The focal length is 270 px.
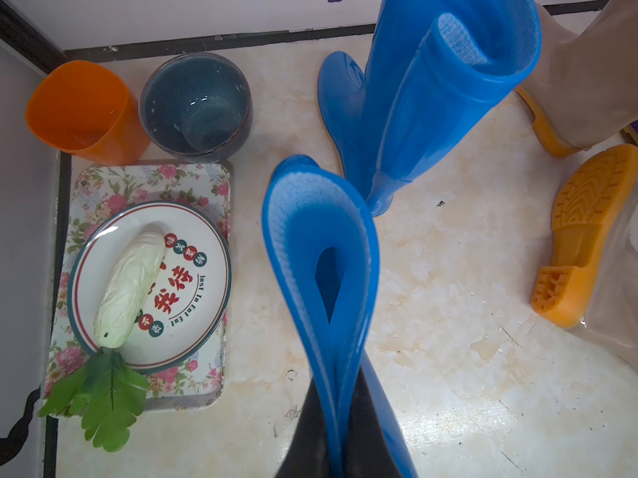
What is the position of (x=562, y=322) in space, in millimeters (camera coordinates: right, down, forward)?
(302, 97, 320)

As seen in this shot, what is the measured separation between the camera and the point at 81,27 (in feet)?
1.363

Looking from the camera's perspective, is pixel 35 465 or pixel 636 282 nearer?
pixel 636 282

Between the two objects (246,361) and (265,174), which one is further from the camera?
(265,174)

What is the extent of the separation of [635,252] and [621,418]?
20.4 cm

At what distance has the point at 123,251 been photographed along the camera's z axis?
1.083 ft

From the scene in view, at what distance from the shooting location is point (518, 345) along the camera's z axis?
353 millimetres

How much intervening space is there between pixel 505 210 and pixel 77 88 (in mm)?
610

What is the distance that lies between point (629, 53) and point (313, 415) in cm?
45.8

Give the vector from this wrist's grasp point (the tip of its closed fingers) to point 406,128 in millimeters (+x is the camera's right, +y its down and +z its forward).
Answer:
(57, -121, 87)

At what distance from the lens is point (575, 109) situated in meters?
0.338

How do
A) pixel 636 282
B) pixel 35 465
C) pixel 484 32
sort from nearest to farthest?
pixel 484 32 < pixel 636 282 < pixel 35 465

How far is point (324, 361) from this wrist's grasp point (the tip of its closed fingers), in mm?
38

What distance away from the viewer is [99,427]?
295mm

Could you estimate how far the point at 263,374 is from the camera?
0.355 metres

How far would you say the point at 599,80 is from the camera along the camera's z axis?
11.91 inches

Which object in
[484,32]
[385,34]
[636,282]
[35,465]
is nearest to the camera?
[484,32]

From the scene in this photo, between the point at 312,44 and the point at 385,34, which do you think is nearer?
the point at 385,34

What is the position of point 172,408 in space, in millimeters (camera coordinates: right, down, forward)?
(-174, 189, 335)

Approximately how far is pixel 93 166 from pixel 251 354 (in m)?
0.336

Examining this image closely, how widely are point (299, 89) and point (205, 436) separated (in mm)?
468

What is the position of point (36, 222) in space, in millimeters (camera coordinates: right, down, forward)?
(-407, -23, 408)

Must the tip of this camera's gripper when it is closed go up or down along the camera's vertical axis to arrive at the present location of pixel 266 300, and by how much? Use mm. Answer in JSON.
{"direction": "down", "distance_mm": 30}

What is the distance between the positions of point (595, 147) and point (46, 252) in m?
0.854

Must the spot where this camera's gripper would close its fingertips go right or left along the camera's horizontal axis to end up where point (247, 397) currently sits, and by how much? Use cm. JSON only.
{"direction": "left", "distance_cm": 9.4}

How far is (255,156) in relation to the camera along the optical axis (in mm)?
401

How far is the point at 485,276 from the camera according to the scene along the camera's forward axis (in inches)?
14.50
